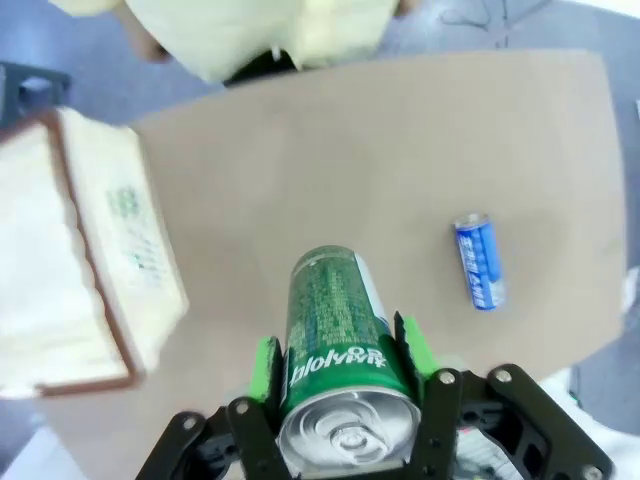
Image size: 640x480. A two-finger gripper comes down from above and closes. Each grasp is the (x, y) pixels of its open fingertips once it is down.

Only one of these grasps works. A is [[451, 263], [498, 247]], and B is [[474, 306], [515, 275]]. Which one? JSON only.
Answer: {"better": "A", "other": "off_balance"}

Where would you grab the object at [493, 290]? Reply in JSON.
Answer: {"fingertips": [[453, 281], [502, 255]]}

